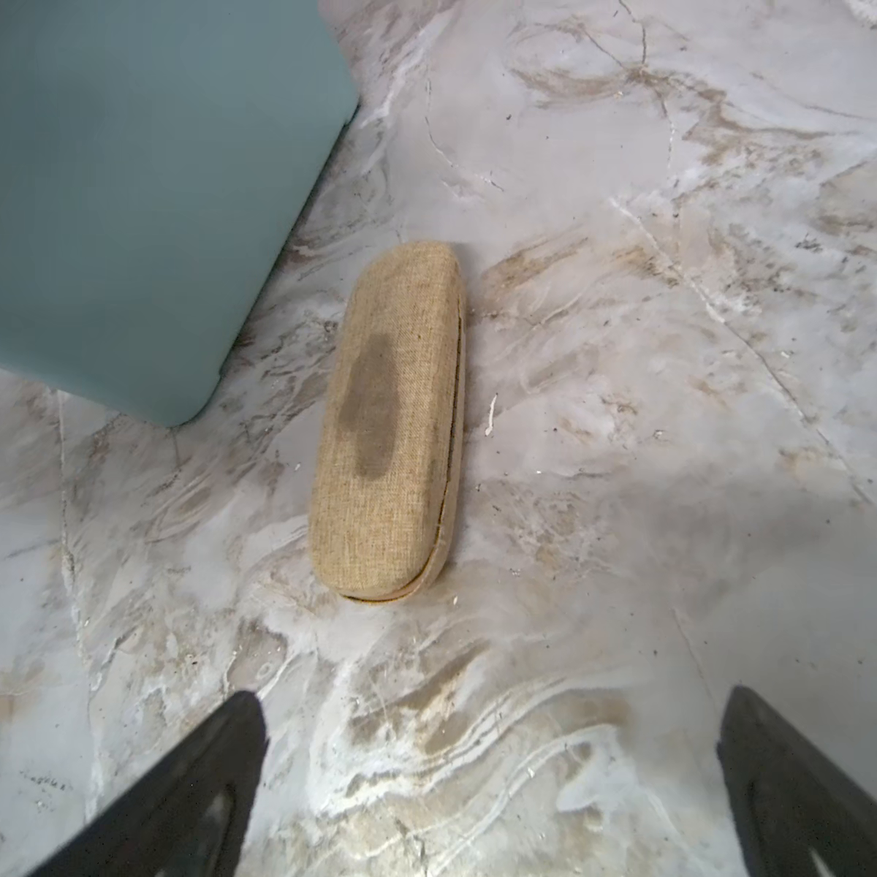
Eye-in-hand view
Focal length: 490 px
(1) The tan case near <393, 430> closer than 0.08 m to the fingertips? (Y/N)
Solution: N.
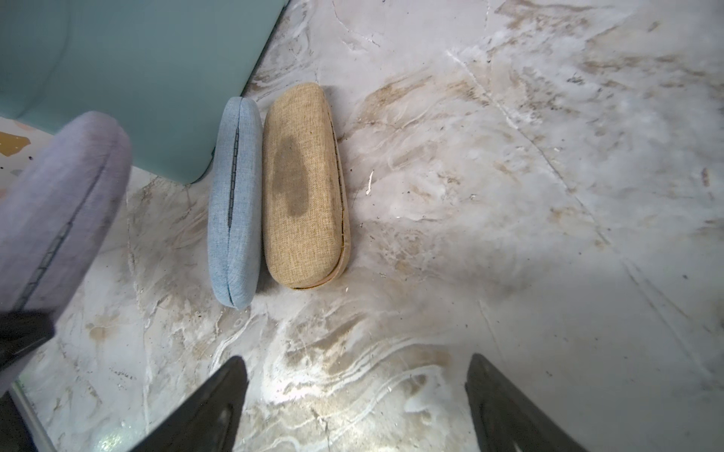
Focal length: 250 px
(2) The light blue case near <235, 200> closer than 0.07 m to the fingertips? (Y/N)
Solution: N.
